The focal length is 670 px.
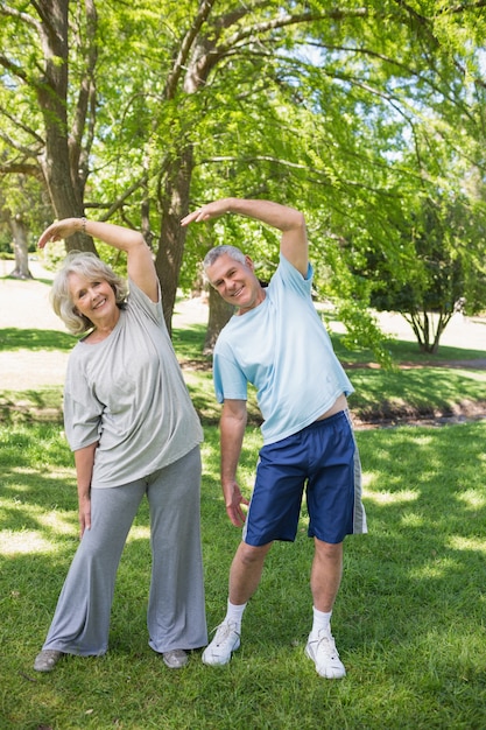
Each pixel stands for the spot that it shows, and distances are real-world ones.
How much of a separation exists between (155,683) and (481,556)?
7.98 ft

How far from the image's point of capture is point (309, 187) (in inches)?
339

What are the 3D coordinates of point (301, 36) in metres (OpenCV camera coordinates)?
(0.68, -3.84, 7.88)

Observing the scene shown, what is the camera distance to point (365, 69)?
915 centimetres

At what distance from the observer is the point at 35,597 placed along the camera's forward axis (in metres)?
3.59

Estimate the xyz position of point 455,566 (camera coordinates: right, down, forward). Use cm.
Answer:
(132, 125, 419)

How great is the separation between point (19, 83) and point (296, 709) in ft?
28.8

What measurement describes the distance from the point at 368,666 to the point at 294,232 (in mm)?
1953

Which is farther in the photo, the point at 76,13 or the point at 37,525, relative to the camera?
the point at 76,13

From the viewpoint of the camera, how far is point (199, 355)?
15.1 m

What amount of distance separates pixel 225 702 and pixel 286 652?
451 millimetres

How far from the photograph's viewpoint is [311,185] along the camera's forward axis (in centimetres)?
858

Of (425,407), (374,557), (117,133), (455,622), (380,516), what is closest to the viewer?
(455,622)

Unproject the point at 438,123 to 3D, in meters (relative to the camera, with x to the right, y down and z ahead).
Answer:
(2.14, -2.64, 7.34)

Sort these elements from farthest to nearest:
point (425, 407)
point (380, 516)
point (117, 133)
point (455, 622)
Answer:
1. point (425, 407)
2. point (117, 133)
3. point (380, 516)
4. point (455, 622)

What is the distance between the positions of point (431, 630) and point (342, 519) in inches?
36.3

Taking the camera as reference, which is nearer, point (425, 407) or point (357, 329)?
point (357, 329)

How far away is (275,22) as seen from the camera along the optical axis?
300 inches

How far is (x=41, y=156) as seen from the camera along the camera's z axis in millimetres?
8328

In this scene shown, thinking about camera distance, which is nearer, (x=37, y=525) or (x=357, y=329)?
(x=37, y=525)

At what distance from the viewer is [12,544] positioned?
4.31 m

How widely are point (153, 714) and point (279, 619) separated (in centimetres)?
96

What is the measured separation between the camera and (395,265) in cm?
851
